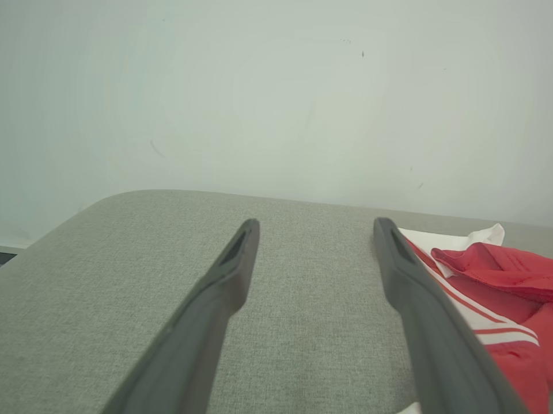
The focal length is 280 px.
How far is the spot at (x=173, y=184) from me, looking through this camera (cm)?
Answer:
65.3 cm
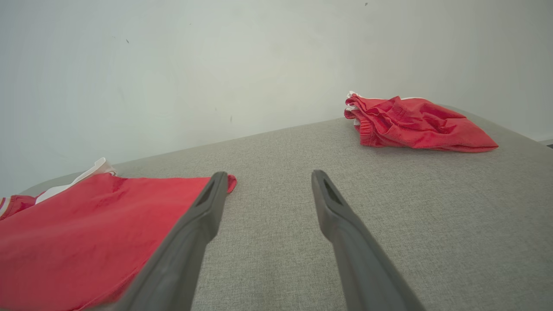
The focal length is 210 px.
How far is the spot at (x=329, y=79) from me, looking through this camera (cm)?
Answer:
54.9 cm
